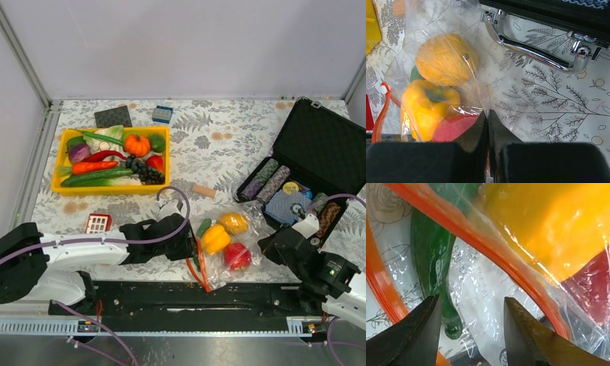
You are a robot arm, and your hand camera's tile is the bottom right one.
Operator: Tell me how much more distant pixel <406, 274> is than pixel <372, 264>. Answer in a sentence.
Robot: How much farther pixel <406, 274> is than pixel <372, 264> from the camera: 0.024 m.
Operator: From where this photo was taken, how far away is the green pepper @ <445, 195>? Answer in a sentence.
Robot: In this image, the depth of the green pepper @ <445, 195> is roughly 0.139 m.
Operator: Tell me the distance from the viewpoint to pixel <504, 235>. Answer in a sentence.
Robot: The depth of pixel <504, 235> is 0.142 m.
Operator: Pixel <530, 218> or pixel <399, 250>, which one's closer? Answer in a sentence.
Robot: Between pixel <399, 250> and pixel <530, 218>, the one closer to the camera is pixel <530, 218>.
